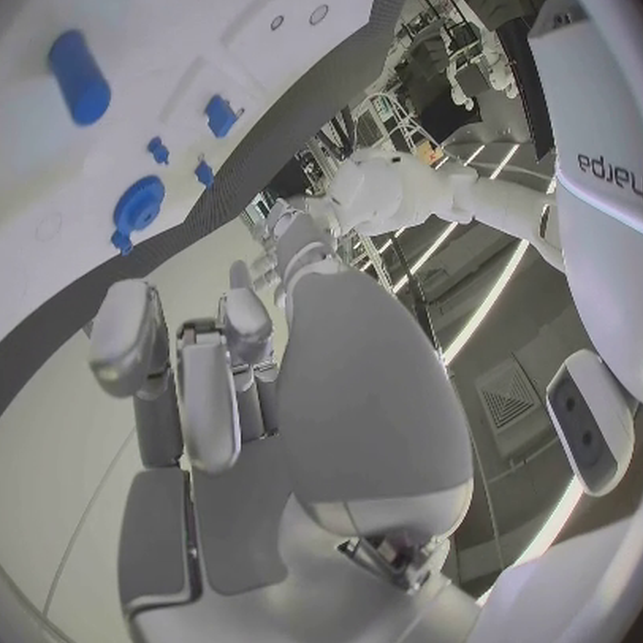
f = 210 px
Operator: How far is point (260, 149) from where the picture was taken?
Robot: 14.5in
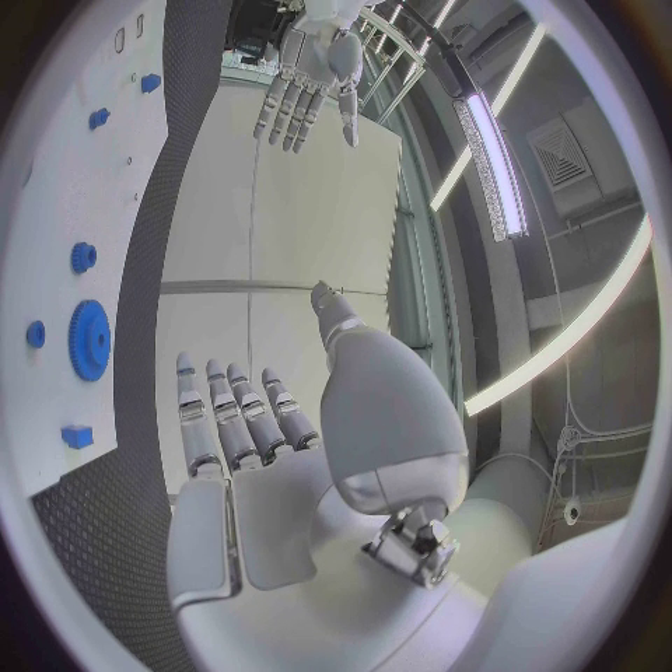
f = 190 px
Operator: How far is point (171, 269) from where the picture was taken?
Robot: 27.9in
